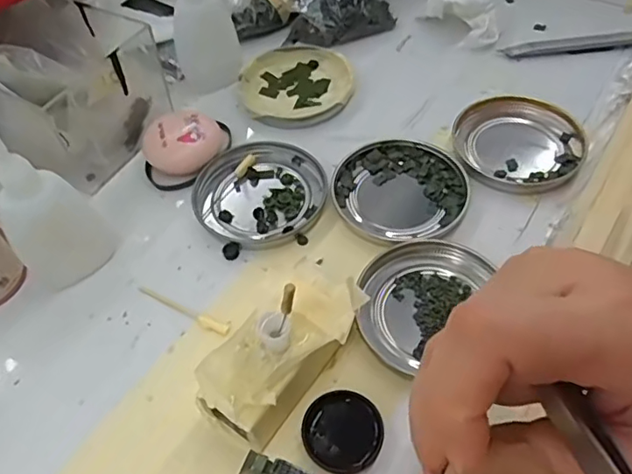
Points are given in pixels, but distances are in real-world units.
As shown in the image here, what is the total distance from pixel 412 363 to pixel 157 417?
0.12 meters

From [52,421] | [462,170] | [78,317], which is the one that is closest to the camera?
[52,421]

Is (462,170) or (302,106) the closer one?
(462,170)

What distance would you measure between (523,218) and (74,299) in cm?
25.5

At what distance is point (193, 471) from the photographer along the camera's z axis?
25.4 cm

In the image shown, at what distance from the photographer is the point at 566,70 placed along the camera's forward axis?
40.6 centimetres

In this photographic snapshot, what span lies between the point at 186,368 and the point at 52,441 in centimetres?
6.8

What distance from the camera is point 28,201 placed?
10.79 inches

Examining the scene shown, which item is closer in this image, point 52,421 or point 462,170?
point 52,421

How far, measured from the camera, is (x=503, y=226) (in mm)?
323

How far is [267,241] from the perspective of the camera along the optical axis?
325mm

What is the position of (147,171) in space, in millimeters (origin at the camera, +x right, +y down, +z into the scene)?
(-107, -41, 359)

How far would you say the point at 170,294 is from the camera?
1.016ft

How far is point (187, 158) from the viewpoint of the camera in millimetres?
350

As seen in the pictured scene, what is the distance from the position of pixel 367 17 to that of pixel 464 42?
0.07 metres

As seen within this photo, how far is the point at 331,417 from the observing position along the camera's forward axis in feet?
0.86

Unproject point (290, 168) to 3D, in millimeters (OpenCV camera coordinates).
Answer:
(-16, -44, 361)

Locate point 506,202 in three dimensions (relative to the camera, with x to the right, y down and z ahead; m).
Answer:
(0.111, -0.020, 0.332)

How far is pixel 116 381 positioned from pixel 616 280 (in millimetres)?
228

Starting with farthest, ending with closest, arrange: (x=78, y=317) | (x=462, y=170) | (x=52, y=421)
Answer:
(x=462, y=170) → (x=78, y=317) → (x=52, y=421)

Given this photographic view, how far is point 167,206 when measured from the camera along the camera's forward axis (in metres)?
0.35

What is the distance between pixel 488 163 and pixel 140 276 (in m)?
0.22

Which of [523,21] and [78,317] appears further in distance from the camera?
[523,21]
